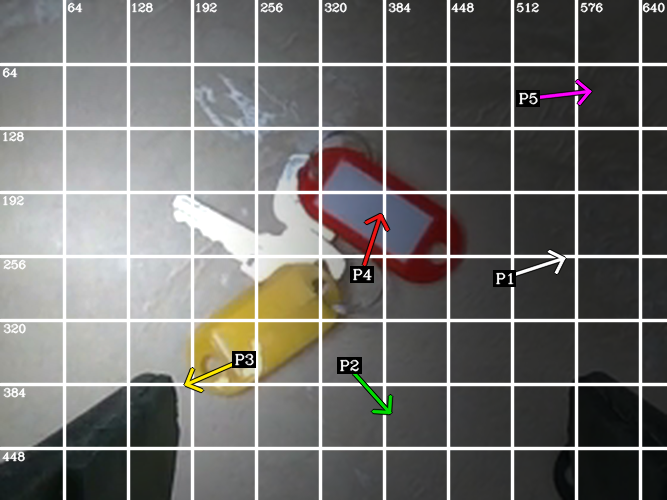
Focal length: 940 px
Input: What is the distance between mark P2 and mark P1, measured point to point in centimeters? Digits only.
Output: 6.2
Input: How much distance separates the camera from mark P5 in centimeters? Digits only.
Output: 24.6
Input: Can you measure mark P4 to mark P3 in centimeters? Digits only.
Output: 7.3
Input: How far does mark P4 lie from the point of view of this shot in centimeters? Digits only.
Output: 25.3
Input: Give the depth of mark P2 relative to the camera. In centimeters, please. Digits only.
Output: 25.3
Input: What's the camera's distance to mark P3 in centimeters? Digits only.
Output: 26.6
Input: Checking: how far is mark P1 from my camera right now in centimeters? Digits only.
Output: 24.5
